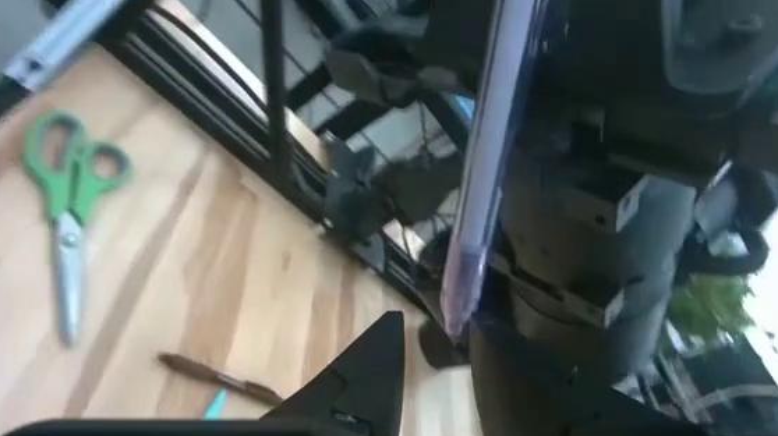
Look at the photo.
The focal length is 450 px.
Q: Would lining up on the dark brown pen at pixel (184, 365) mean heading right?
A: No.
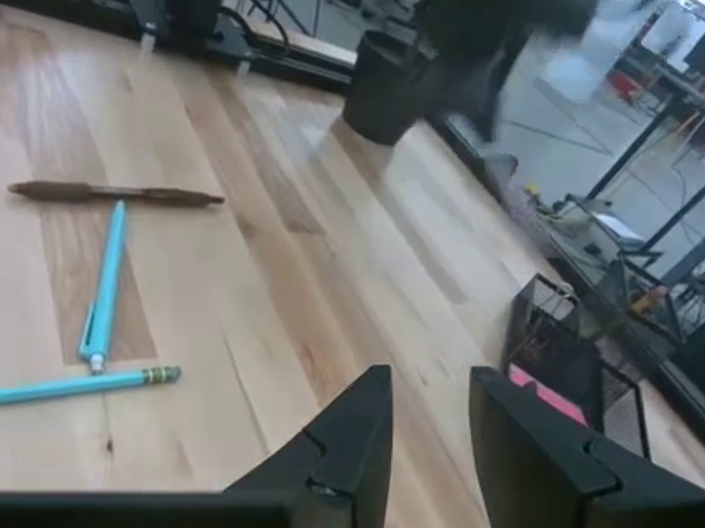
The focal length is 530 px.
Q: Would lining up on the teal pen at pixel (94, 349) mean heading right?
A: No.
